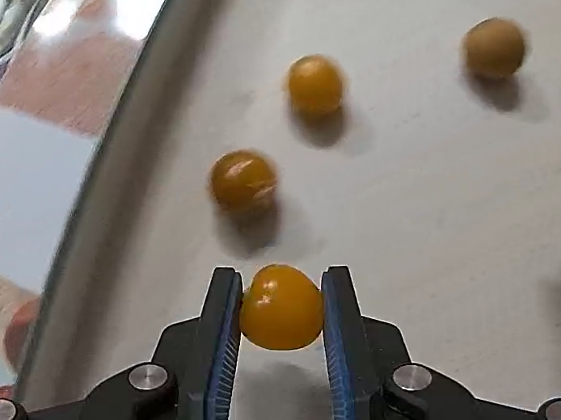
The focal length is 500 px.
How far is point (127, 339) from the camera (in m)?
0.152
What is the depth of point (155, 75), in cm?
17.0
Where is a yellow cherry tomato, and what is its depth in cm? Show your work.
Location: (279, 303)
Endpoints: (281, 264), (281, 350)
Size in pixels = 350 - 264 = 86 px
Actual size ~ 2.1 cm
Distance from the camera = focal length * actual size / size in pixels = 500 * 2.1 / 86 = 12.2 cm
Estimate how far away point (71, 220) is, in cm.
13.3
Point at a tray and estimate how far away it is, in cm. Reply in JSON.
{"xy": [521, 263], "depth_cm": 16.9}
